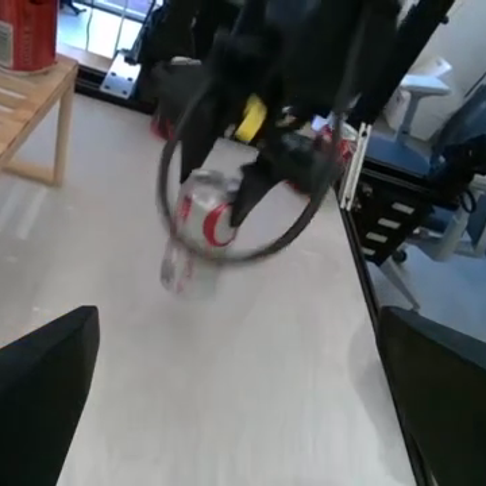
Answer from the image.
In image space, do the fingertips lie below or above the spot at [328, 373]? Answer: Above.
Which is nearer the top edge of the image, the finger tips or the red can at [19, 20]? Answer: The red can at [19, 20].
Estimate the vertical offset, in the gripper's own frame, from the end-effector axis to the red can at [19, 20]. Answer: Up 0.113 m.
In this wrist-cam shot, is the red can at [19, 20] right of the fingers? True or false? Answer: False.
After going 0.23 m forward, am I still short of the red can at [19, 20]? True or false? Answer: True.
